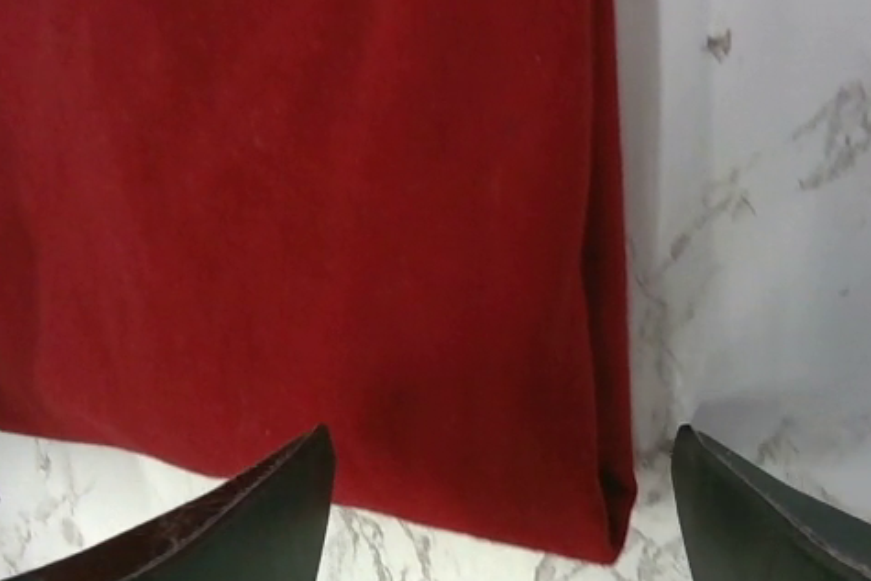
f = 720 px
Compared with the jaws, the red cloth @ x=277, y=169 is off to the left.
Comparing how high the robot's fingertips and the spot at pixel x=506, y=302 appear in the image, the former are lower.
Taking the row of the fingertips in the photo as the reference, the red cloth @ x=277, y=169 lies above it.
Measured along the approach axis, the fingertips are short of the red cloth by 60 millimetres.
